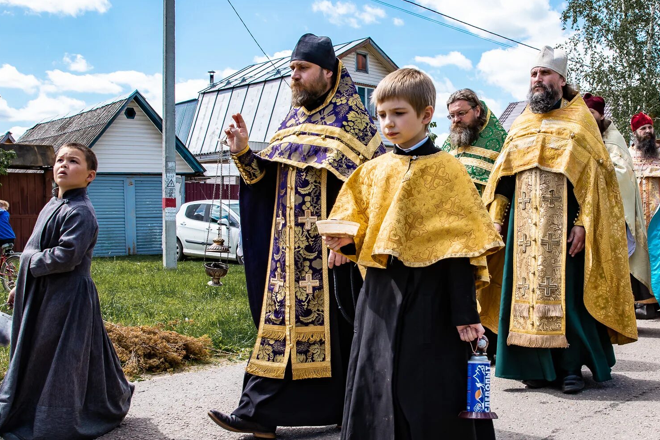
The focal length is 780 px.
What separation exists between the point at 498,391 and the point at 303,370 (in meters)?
1.71

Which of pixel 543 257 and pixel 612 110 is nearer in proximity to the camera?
pixel 543 257

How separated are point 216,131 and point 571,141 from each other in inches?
1254

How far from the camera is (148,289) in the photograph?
1125 cm

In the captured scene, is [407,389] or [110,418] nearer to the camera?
[407,389]

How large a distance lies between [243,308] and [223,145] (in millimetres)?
4891

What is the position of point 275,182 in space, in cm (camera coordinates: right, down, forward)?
(-30, -21, 447)

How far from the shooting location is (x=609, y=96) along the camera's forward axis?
2351cm

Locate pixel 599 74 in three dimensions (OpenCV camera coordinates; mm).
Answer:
(8382, -4537, 23663)

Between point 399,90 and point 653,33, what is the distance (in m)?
23.1

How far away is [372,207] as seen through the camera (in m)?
3.21

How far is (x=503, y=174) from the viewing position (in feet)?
18.5

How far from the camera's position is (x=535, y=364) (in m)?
5.19

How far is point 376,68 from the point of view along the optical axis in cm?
3381

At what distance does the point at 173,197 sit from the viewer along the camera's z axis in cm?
1504

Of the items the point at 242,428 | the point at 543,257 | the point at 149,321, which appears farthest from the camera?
the point at 149,321

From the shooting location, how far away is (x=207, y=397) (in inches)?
207

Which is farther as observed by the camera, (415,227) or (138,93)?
(138,93)

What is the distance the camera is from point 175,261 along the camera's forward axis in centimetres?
1546

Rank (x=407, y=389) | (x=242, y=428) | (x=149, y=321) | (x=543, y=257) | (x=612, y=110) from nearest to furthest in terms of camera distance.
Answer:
1. (x=407, y=389)
2. (x=242, y=428)
3. (x=543, y=257)
4. (x=149, y=321)
5. (x=612, y=110)

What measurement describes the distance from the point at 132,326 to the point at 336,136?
355 centimetres

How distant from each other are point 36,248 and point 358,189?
6.39 ft

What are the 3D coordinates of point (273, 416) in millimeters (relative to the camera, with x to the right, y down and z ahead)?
(-294, 1039, 4119)
